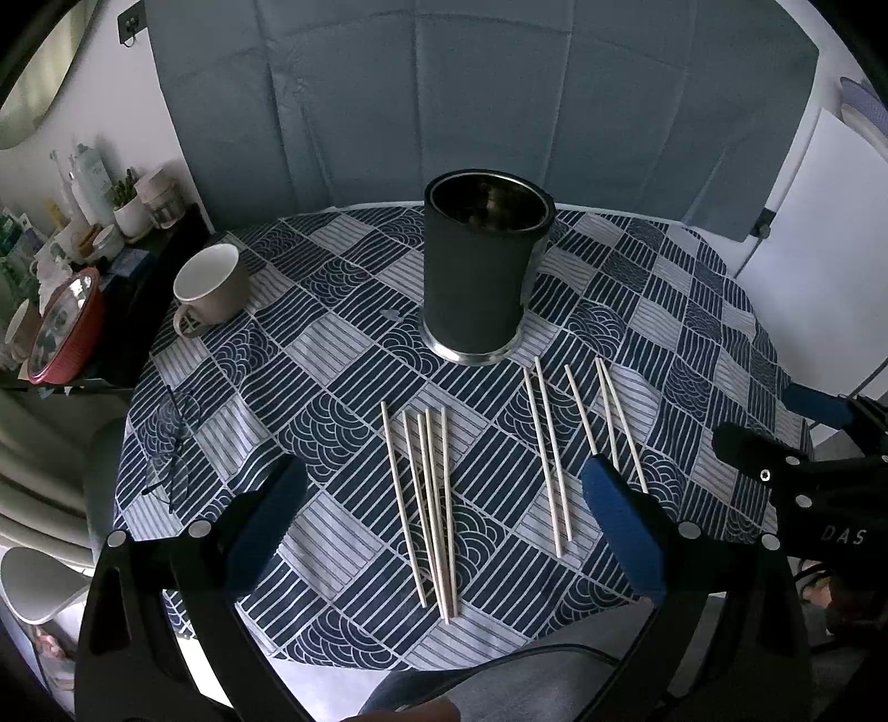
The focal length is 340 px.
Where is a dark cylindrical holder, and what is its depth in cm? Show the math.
Location: (485, 286)
Endpoints: (424, 266), (537, 268)
Span in the image = √((537 − 424)² + (268 − 266)²) = 113 px
Real span ≈ 9.8 cm
Depth = focal length × real span ÷ span in the image = 340 × 9.8 ÷ 113 = 29.5 cm
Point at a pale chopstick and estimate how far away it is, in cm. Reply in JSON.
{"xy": [556, 535], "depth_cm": 26.1}
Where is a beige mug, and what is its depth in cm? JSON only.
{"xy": [195, 286], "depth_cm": 34.8}
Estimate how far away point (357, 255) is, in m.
0.45
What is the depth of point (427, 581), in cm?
24.1
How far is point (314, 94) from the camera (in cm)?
33.6
